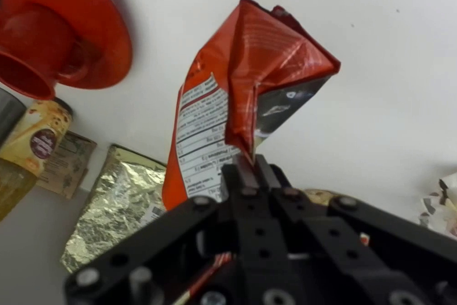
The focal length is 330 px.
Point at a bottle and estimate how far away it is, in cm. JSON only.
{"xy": [33, 141], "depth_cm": 55.7}
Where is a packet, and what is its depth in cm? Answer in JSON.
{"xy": [261, 67], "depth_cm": 15.9}
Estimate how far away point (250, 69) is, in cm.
16.0
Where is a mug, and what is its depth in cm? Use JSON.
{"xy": [24, 61], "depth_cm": 35.3}
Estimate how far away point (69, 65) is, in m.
0.425
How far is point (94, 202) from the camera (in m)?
0.651
